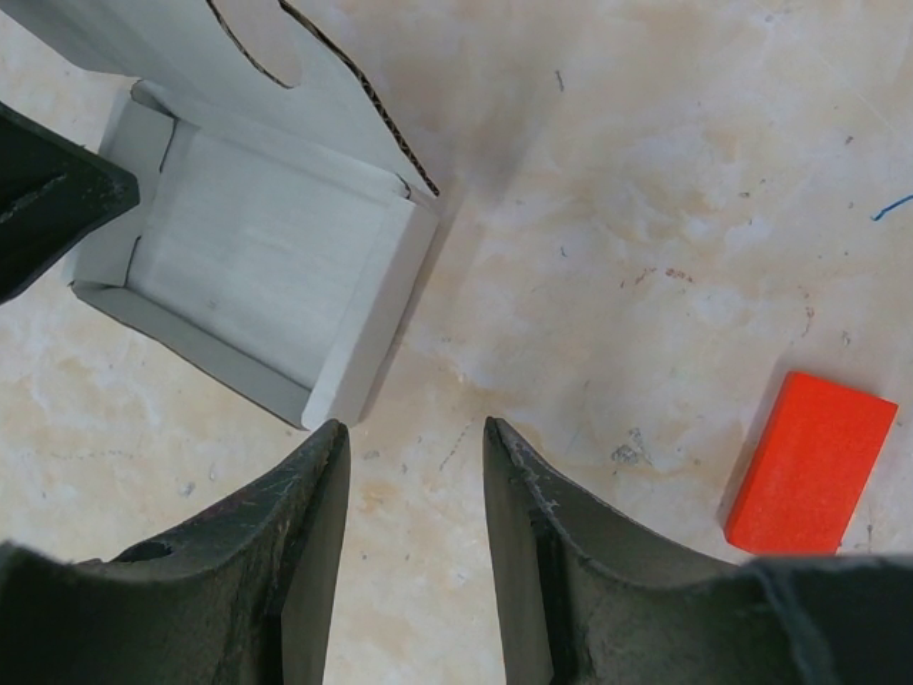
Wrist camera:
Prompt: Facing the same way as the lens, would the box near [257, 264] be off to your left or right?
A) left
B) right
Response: A

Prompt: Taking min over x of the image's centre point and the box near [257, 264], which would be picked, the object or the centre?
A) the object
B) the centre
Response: A

